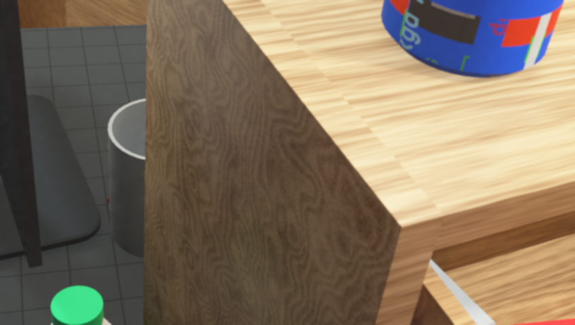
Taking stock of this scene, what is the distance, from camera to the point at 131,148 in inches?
29.63

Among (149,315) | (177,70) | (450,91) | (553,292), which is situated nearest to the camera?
(450,91)

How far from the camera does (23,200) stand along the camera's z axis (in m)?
0.490

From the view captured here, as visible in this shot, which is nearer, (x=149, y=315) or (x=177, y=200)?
(x=177, y=200)

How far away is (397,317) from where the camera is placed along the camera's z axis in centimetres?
31.5

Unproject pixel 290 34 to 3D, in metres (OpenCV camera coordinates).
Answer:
(0.001, -0.055, 0.368)

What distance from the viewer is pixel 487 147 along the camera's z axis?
321mm

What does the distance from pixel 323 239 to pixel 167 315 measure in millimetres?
281

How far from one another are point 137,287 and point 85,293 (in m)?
0.199

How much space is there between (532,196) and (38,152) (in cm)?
60.6

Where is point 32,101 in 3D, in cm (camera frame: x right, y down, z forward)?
(-26.1, -6.3, 87.7)

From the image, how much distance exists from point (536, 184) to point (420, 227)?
51 millimetres

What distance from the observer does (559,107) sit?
34.7 centimetres

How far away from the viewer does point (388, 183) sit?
29.7 cm

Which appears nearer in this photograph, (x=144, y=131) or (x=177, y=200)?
(x=177, y=200)

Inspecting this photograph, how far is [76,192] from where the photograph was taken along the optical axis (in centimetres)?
77.9

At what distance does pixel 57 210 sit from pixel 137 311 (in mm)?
131

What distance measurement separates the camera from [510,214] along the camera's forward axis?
0.306 meters

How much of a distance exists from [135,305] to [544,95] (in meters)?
0.439

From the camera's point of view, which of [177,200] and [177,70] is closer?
[177,70]

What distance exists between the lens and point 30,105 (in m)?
0.872

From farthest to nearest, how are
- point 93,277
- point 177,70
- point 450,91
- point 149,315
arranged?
point 93,277
point 149,315
point 177,70
point 450,91

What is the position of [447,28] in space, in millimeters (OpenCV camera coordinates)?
(64, -53, 340)
